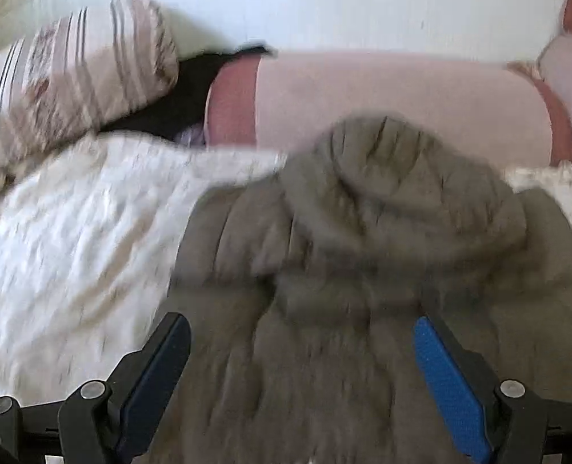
<question>Pick the nearer of the white floral sheet @ (36, 253) and the striped pillow @ (36, 93).</question>
<answer>The white floral sheet</answer>
<question>How far away does the dark garment @ (191, 93) sit from the point where this was shot in cm?</question>
<answer>67.7 centimetres</answer>
<question>Distance of the spot at (308, 376) from the lens in cm?</question>
<answer>25.0 centimetres</answer>
<question>I need the actual distance from the white floral sheet @ (36, 253) to the large olive-grey quilted hooded jacket @ (363, 298), not the on-screen one. [cm]</question>
<answer>45.1 centimetres</answer>
<question>Which is farther from the spot the photo was taken from, the pink bolster @ (380, 98) or the large olive-grey quilted hooded jacket @ (363, 298)?</question>
<answer>The pink bolster</answer>
<question>Compute the depth of the spot at (189, 66) in camera coordinates. [cm]</question>
<answer>70.3 centimetres</answer>
<question>how much further back is the spot at (388, 57) compared to the spot at (36, 366)
[cm]</question>
<answer>43.0 centimetres</answer>
<question>Of the spot at (441, 28) and the spot at (568, 144), which has the smaller depth?</question>
<answer>The spot at (568, 144)</answer>
